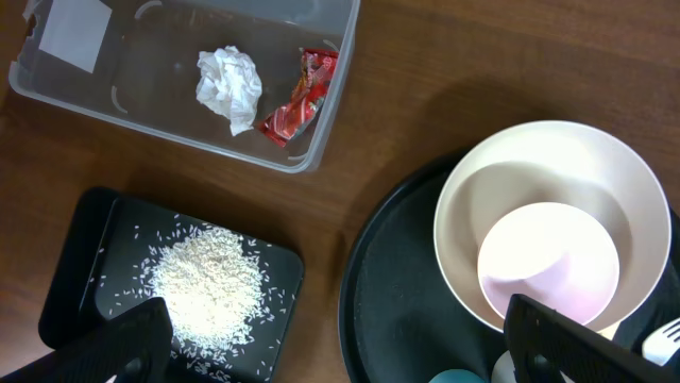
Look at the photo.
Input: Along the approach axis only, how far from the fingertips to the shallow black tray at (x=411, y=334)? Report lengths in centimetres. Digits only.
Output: 19.5
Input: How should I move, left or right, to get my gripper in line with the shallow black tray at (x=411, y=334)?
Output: right
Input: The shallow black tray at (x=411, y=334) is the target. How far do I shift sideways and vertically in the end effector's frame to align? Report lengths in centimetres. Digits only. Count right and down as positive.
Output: (7.6, 22.8)
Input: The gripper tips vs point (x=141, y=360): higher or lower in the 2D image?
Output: higher
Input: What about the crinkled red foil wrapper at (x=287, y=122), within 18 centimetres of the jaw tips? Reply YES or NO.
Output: NO
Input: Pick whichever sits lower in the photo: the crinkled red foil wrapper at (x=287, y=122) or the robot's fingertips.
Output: the robot's fingertips
